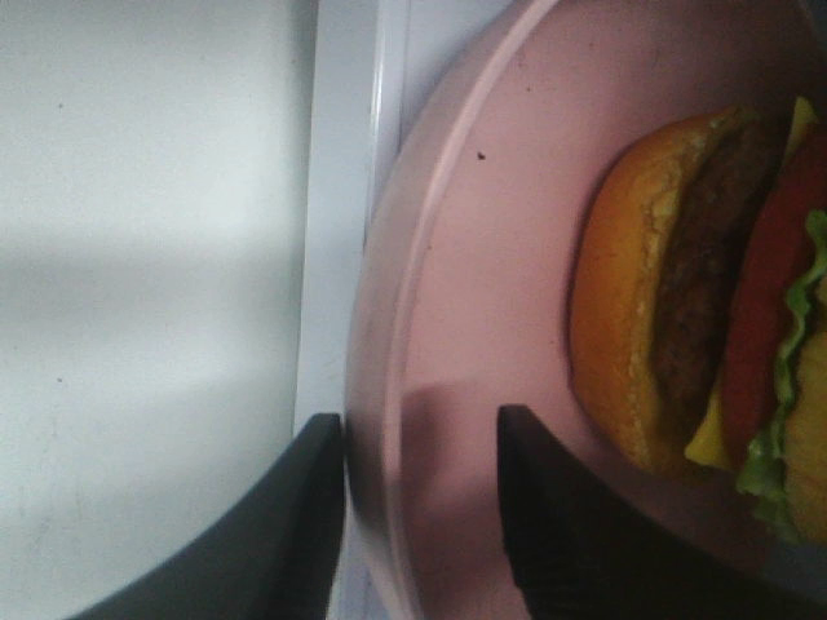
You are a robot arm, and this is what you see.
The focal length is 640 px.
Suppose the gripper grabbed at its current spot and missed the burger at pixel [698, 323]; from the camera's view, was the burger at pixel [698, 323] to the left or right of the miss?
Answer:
Right
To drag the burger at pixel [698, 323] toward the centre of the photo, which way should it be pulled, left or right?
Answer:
Left
